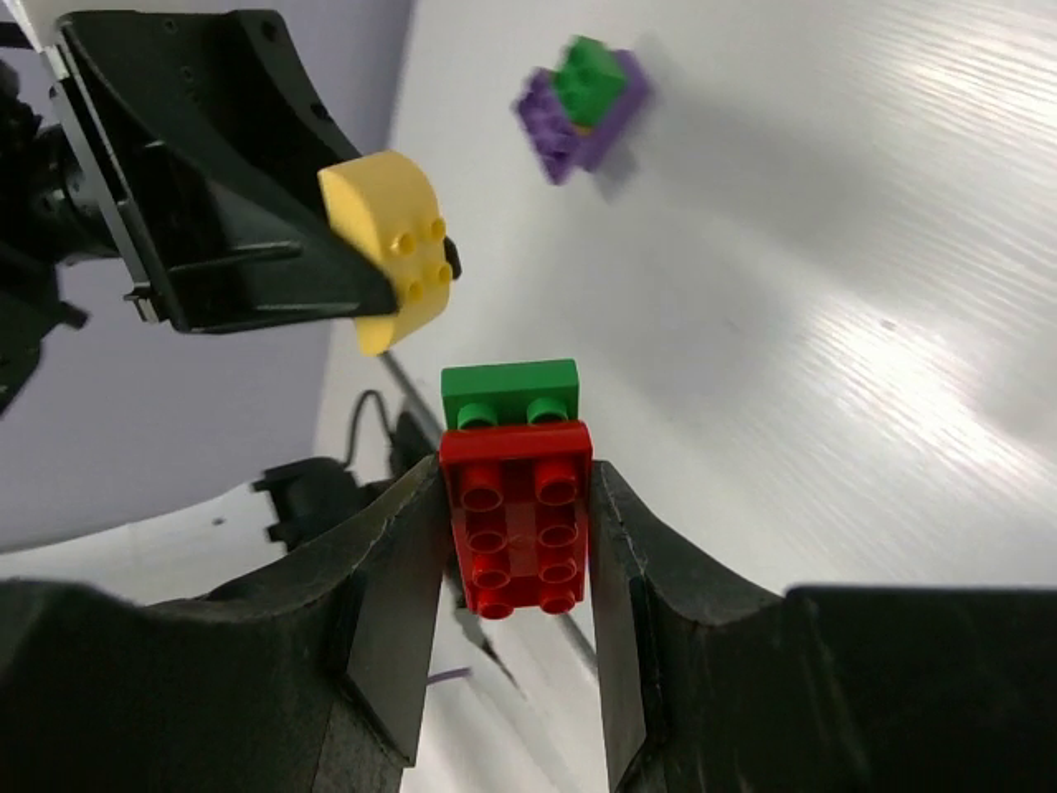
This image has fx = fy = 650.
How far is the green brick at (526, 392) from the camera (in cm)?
14.7
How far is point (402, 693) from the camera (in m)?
0.096
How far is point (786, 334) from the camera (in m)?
0.298
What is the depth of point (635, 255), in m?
0.372
